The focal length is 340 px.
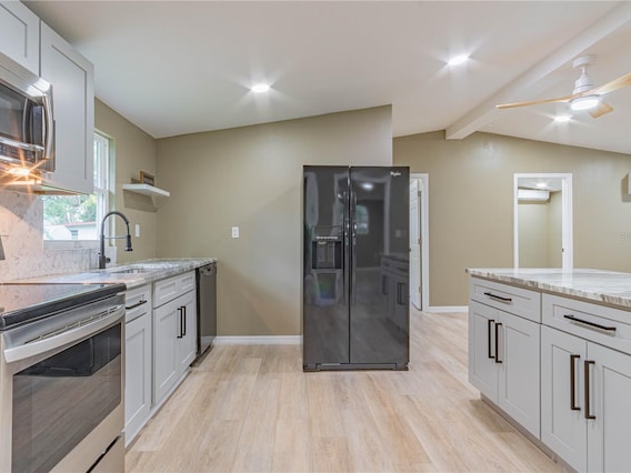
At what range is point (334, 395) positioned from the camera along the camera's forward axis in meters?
2.50

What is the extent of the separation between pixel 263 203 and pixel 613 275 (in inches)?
116

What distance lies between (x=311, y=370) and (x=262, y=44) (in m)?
2.56

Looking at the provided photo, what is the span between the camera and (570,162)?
5325mm

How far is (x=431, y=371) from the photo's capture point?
9.80ft

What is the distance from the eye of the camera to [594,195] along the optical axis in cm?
537

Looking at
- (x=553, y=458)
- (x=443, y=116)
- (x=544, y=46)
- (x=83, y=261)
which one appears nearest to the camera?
(x=553, y=458)

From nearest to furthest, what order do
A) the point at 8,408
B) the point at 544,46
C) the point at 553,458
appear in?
1. the point at 8,408
2. the point at 553,458
3. the point at 544,46

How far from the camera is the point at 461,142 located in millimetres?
5232

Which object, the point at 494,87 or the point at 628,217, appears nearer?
the point at 494,87

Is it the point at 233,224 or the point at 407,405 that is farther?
the point at 233,224

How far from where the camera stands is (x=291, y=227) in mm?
3725

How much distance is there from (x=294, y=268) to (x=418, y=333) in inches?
68.4

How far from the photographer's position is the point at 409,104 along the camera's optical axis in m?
3.84

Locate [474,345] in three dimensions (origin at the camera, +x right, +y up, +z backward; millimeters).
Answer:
(1116, -769, -2421)

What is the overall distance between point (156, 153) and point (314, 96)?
1.86 meters

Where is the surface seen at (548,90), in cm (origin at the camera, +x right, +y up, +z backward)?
(236, 149, -353)

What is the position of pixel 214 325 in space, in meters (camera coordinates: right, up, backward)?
(-1.07, -0.95, -3.56)

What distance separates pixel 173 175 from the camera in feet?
12.1

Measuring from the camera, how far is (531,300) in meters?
1.88

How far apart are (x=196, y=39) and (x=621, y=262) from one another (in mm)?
6544

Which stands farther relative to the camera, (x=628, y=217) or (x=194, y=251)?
(x=628, y=217)

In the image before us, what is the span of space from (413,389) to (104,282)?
7.41 feet
